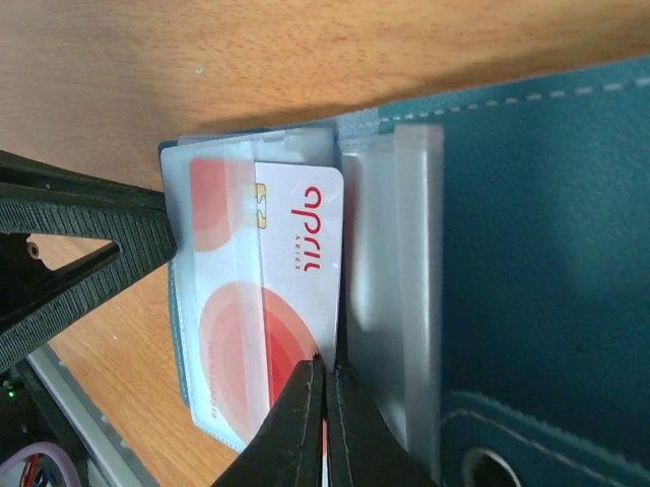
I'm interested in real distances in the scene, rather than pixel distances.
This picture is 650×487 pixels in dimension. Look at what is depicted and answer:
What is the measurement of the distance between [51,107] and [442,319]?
24.0 centimetres

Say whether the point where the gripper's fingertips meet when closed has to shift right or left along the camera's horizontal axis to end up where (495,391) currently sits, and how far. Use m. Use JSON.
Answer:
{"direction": "right", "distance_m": 0.033}

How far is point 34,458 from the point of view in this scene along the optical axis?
0.992 feet

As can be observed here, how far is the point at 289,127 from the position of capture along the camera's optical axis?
10.6 centimetres

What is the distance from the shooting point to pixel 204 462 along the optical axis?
16.9 centimetres

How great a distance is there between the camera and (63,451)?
10.90 inches

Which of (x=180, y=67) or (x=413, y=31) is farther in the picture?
(x=180, y=67)

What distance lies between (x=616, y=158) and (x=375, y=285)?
0.155 ft

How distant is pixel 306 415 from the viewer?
6.8 centimetres

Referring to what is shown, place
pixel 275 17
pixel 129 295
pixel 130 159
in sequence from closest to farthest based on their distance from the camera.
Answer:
1. pixel 275 17
2. pixel 130 159
3. pixel 129 295

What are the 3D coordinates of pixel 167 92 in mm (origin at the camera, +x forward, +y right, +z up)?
(142, -55, 53)

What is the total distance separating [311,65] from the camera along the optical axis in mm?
99

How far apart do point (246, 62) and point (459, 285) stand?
85 millimetres

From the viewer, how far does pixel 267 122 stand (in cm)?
11.2

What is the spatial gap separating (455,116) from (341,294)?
44 millimetres

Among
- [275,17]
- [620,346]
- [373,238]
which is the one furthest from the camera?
[275,17]

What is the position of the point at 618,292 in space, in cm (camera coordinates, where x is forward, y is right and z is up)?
(6.2, 4.6, -0.8)

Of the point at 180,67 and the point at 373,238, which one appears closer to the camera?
the point at 373,238

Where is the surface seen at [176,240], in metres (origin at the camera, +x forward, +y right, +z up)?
(0.124, -0.045, 0.000)

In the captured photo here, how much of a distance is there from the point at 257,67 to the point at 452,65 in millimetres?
57

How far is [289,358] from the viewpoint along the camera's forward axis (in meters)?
0.10

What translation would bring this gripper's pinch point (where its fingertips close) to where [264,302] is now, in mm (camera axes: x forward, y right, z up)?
(6, -15, 18)

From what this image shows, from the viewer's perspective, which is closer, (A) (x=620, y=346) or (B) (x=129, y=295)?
(A) (x=620, y=346)

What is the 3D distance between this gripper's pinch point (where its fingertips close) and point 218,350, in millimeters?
39

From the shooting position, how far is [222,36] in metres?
0.12

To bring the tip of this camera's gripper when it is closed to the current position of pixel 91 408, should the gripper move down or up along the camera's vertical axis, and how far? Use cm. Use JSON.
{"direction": "down", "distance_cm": 8.4}
